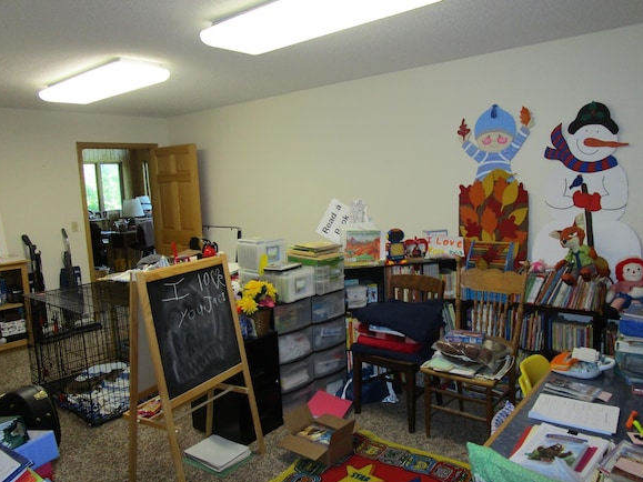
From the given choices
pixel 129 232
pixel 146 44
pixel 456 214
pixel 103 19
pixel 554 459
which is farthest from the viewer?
pixel 129 232

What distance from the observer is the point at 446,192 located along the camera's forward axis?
3.80 m

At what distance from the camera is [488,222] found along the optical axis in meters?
3.58

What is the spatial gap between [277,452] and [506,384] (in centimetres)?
158

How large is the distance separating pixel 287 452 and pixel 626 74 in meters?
3.06

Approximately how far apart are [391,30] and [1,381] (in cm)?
407

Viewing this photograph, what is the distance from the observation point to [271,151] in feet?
16.5

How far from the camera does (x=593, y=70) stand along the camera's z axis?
3.07 metres

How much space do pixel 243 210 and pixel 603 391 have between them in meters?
4.24

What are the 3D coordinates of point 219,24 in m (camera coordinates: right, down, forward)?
(-0.50, -1.06, 2.39)

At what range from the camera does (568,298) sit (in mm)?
3039

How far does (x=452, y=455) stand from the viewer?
2636 millimetres

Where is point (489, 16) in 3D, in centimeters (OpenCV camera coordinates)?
(91, -121, 262)

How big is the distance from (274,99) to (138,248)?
404 centimetres

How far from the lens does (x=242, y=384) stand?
2.88 meters

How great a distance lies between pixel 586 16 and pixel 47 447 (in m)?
3.27

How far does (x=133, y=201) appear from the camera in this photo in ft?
29.6

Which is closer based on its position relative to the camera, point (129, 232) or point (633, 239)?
point (633, 239)

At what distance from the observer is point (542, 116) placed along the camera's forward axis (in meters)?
3.30

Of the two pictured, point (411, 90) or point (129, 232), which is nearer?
point (411, 90)

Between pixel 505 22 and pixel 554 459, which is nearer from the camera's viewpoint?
pixel 554 459

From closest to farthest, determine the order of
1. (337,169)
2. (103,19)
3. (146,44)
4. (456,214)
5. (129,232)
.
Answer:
(103,19) → (146,44) → (456,214) → (337,169) → (129,232)

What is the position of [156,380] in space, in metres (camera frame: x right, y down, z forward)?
(-0.82, 0.69, 2.39)
